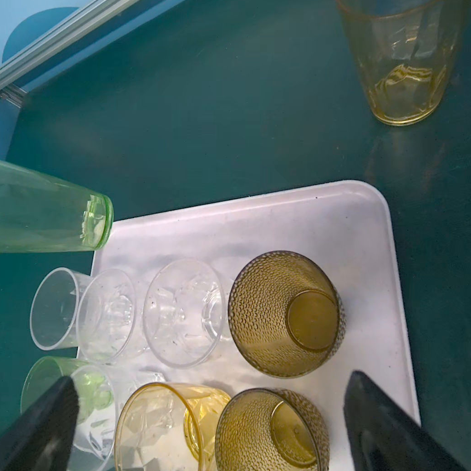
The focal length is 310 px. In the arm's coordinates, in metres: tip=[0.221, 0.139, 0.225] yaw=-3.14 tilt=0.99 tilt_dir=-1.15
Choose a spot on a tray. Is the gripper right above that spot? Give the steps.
Tray: at (324, 221)
Where the gripper would land: (332, 378)
Offset right in the image ≈ 0.013 m (measured in the arm's xy plane; from this camera angle, the point appears left of the landing spot)
Offset up in the image ≈ 0.134 m
Image right, in the arm's axes = (cos(yaw), sin(yaw)) = (cos(-3.14), sin(-3.14)) = (-1.000, -0.002)
Image up, in the arm's axes = (-sin(yaw), cos(yaw)) = (0.002, -1.000)
Move = offset right × image right + offset up × image up = 0.013 × (-1.000, -0.002) + 0.134 × (0.002, -1.000) = (-0.013, -0.134) m
Target = tip + move = (0.221, 0.139) + (-0.013, -0.134) = (0.208, 0.005) m
Length of the move = √((-0.013)² + (-0.134)²) = 0.135 m
Lined up (within 0.02 m)? 0.135 ≥ 0.02, so no
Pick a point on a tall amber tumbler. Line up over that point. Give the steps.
Tall amber tumbler: at (424, 7)
Where the gripper would land: (332, 378)
Offset right in the image ≈ 0.105 m
Offset up in the image ≈ 0.195 m
Image right, in the arm's axes = (cos(yaw), sin(yaw)) = (cos(-3.14), sin(-3.14)) = (-1.000, -0.002)
Image up, in the arm's axes = (-sin(yaw), cos(yaw)) = (0.002, -1.000)
Move = offset right × image right + offset up × image up = 0.105 × (-1.000, -0.002) + 0.195 × (0.002, -1.000) = (-0.105, -0.195) m
Target = tip + move = (0.221, 0.139) + (-0.105, -0.195) = (0.116, -0.056) m
Length of the move = √((-0.105)² + (-0.195)²) = 0.221 m
Lined up already (within 0.02 m)? 0.221 ≥ 0.02, so no
